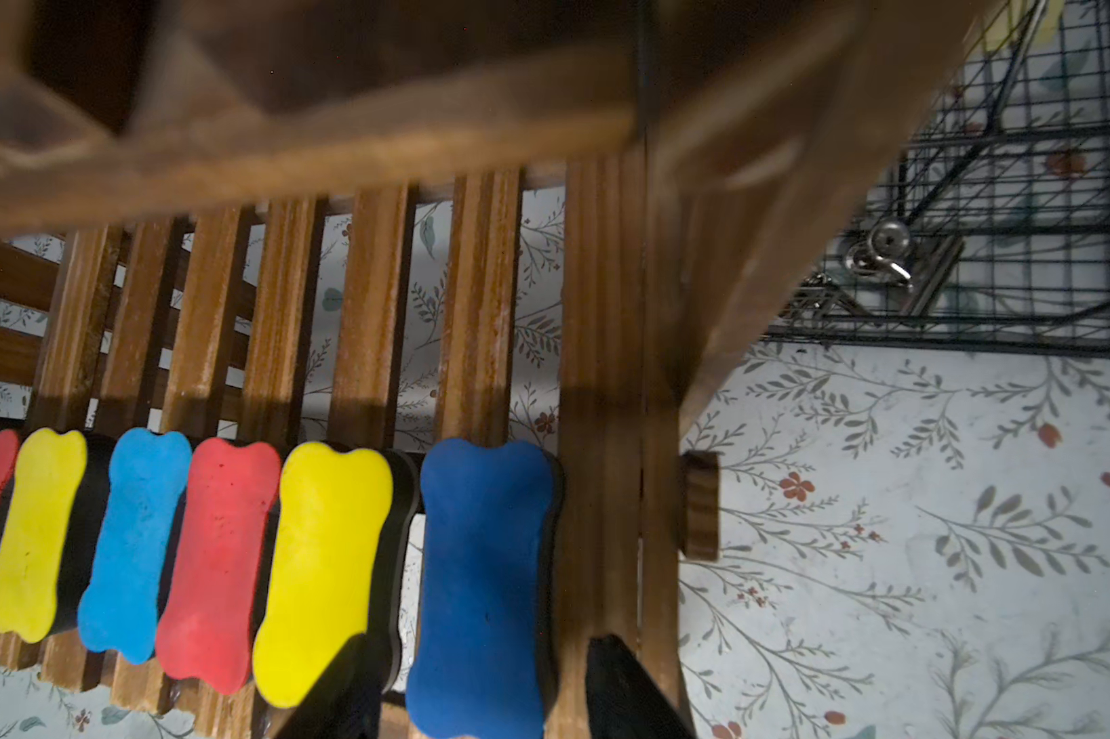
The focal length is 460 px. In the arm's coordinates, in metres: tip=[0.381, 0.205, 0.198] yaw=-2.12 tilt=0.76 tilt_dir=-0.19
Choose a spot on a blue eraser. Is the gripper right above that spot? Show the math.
Blue eraser: pixel (152, 458)
Going straight down, the gripper lands at: (515, 635)
Gap right in the picture ≈ -0.136 m
Gap up in the picture ≈ 0.044 m
Picture right, in the arm's axes = (cos(yaw), sin(yaw)) = (cos(-2.12), sin(-2.12)) = (-0.522, -0.853)
Picture up, in the arm's axes = (-sin(yaw), cos(yaw)) = (0.853, -0.522)
Move = gap right × picture right + gap up × picture up = -0.136 × (-0.522, -0.853) + 0.044 × (0.853, -0.522) = (0.109, 0.093) m
Goal = tip + move = (0.381, 0.205) + (0.109, 0.093) = (0.490, 0.298) m
Distance to move = √(0.109² + 0.093²) = 0.143 m
Lined up (within 0.02 m)? 0.143 ≥ 0.02, so no
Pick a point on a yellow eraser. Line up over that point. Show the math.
Yellow eraser: pixel (53, 455)
Going straight down, the gripper lands at: (515, 635)
Gap right in the picture ≈ -0.188 m
Gap up in the picture ≈ 0.046 m
Picture right, in the arm's axes = (cos(yaw), sin(yaw)) = (cos(-2.12), sin(-2.12)) = (-0.522, -0.853)
Picture up, in the arm's axes = (-sin(yaw), cos(yaw)) = (0.853, -0.522)
Move = gap right × picture right + gap up × picture up = -0.188 × (-0.522, -0.853) + 0.046 × (0.853, -0.522) = (0.137, 0.136) m
Goal = tip + move = (0.381, 0.205) + (0.137, 0.136) = (0.518, 0.341) m
Distance to move = √(0.137² + 0.136²) = 0.193 m
Lined up before the move (within 0.02 m)? 0.193 ≥ 0.02, so no
